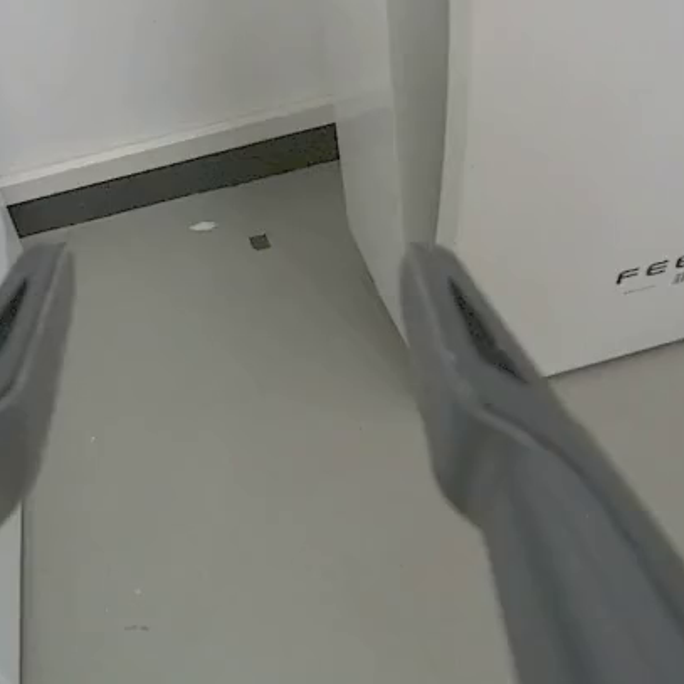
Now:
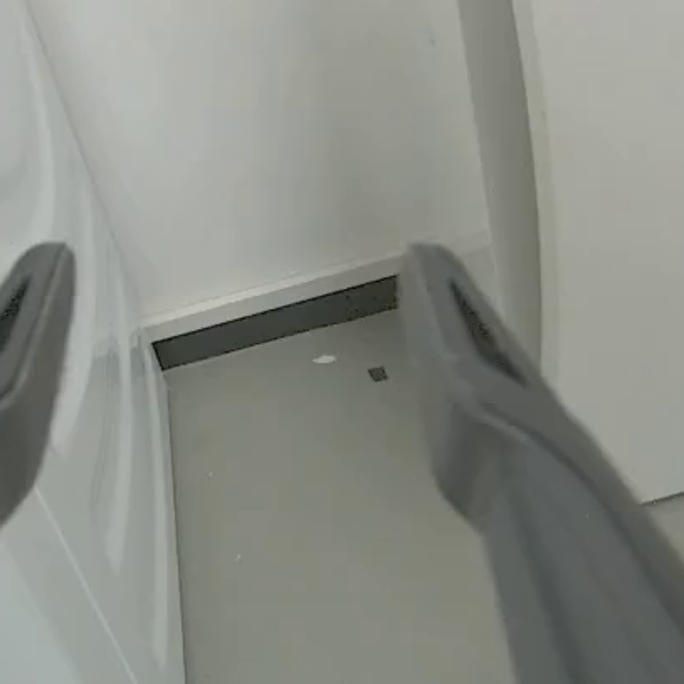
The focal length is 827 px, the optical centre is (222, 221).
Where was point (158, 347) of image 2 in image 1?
[14, 211]
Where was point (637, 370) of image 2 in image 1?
[545, 233]
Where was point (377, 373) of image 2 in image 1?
[259, 242]
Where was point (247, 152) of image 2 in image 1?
out of view
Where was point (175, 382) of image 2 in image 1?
[36, 251]
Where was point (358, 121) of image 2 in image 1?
out of view
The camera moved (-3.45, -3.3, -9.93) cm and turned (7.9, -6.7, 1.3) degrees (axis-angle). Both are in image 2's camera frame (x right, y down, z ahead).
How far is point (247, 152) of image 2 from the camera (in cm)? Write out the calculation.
Same point in image 1: out of view, so can't triangulate
Depth by eye ≈ 84.2 cm
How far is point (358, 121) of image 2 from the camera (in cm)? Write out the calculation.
Same point in image 1: out of view, so can't triangulate
Depth by eye ≈ 83.3 cm
